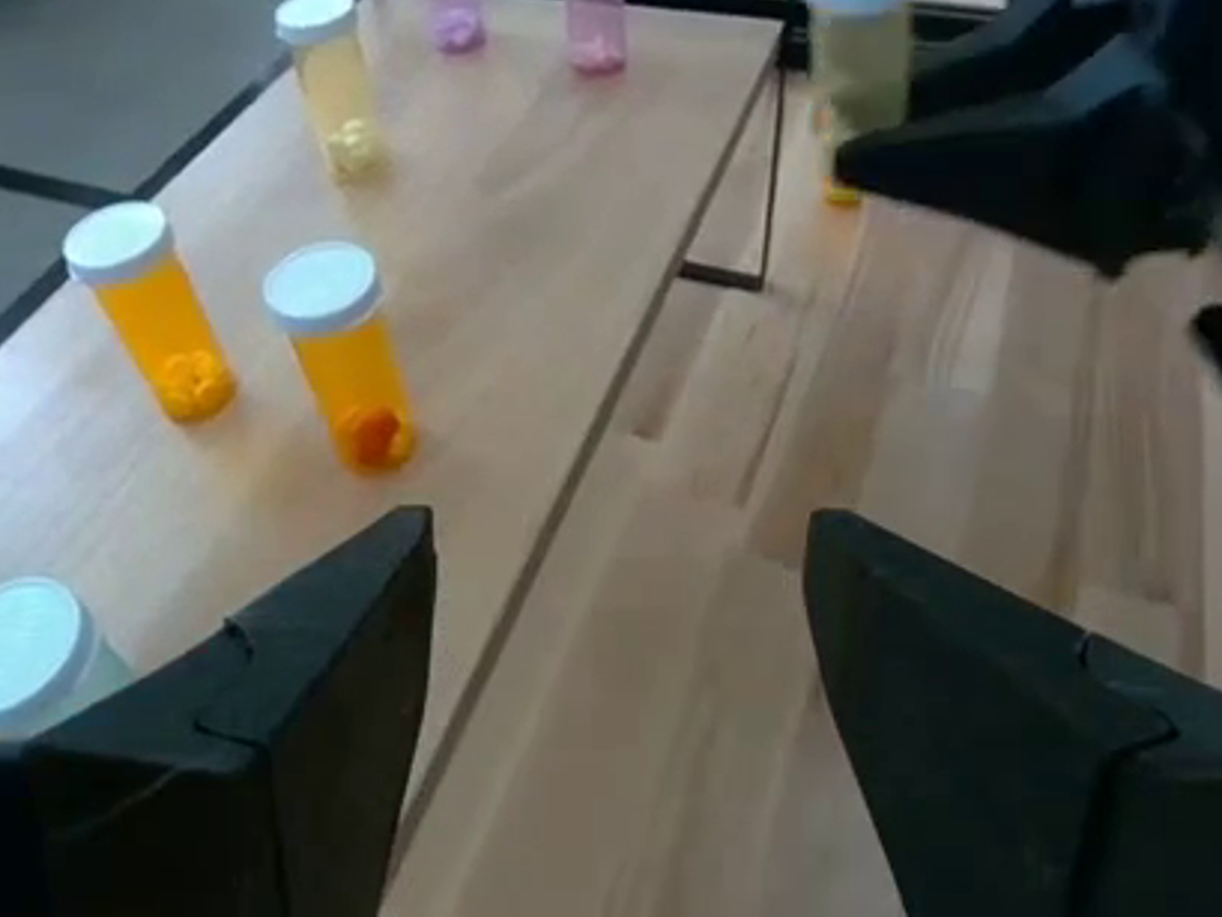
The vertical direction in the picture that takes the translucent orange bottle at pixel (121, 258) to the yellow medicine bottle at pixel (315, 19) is up.
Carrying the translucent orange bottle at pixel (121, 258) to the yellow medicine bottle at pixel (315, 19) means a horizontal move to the right in the frame.
